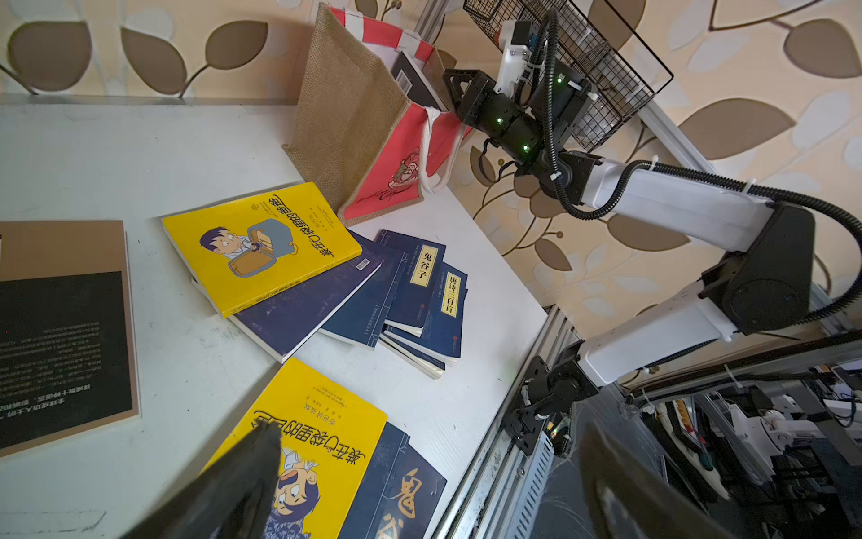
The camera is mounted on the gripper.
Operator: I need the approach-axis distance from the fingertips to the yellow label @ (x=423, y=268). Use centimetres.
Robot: Roughly 41.1 centimetres
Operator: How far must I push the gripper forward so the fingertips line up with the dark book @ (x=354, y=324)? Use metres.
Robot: Roughly 0.286 metres
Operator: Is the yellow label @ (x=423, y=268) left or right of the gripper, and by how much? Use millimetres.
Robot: Left by 11 millimetres
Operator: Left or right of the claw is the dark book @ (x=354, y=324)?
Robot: Left
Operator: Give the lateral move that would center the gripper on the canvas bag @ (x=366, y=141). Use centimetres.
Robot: Left by 9.7 centimetres
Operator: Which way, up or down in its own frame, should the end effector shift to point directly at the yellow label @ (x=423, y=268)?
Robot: Down
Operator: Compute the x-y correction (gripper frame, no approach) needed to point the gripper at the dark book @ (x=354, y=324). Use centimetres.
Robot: Left by 10.7 centimetres, down by 17.2 centimetres
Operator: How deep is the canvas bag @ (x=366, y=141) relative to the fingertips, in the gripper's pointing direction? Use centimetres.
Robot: Roughly 43.4 centimetres
